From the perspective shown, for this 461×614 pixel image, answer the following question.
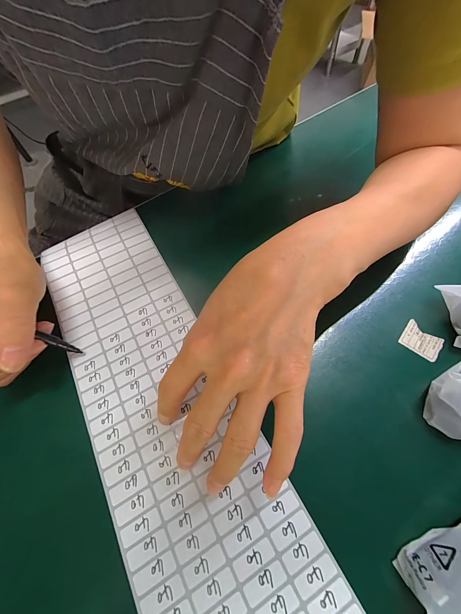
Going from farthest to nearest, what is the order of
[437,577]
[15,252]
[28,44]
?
[15,252] → [28,44] → [437,577]

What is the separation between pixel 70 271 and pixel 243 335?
213mm

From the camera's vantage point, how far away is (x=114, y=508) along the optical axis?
0.162m

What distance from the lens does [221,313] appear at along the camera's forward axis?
140 mm

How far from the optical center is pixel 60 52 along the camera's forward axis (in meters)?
0.156

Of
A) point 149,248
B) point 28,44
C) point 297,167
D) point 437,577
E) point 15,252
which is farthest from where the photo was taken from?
point 297,167

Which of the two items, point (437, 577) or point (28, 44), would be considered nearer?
point (437, 577)

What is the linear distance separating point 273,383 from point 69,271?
0.768 feet

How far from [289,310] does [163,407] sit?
10.2 centimetres

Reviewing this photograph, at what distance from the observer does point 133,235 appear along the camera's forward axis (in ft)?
0.898

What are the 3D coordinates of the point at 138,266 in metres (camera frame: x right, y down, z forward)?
(-0.092, -0.040, 0.258)

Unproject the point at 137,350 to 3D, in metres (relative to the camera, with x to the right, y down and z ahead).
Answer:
(-0.078, 0.037, 0.216)

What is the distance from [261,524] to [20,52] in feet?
1.068

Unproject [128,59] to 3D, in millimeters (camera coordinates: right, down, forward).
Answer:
(-63, -153, 160)

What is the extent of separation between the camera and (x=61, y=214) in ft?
1.338

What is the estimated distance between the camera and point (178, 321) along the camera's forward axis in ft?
0.744

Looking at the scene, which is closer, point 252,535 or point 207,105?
point 252,535

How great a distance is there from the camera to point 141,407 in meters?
0.193

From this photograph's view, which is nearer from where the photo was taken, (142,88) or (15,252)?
(142,88)

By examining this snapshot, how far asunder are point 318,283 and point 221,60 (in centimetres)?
14.8

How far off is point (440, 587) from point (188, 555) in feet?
0.422

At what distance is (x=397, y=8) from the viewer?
0.488ft

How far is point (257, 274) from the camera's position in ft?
0.461
